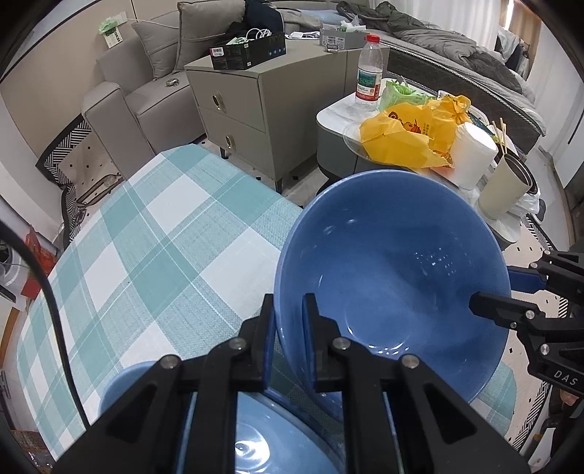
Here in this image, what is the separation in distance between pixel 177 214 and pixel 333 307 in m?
0.223

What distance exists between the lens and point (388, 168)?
44.8cm

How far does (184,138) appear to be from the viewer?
3.089 ft

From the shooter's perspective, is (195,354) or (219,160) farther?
(219,160)

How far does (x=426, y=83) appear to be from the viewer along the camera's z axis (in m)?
0.877

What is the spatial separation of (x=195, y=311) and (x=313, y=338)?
6.40 inches

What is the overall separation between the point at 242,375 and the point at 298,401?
0.436ft

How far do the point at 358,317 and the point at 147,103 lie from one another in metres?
1.121

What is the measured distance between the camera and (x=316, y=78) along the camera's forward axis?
1.679 feet

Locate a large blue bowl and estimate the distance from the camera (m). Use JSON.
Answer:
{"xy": [394, 277], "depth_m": 0.174}

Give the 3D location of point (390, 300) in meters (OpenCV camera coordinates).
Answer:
(0.083, 0.048, 0.169)

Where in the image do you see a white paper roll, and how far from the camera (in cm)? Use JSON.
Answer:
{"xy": [473, 155], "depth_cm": 30.7}

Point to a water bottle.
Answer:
[369,73]

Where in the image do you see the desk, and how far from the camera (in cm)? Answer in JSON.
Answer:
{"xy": [153, 233], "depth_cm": 25.2}

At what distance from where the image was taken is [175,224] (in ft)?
0.841

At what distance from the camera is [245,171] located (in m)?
0.919

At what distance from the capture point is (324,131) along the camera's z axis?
19.42 inches

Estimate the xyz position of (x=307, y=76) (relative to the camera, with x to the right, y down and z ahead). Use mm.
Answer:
(48, -449, 483)

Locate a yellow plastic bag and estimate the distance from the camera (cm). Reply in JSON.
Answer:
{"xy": [409, 135], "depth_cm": 29.8}

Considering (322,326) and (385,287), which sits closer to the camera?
(322,326)

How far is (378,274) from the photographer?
0.175m

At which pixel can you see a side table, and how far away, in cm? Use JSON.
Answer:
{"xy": [336, 113], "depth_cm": 51.1}

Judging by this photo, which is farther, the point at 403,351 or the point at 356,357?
the point at 403,351
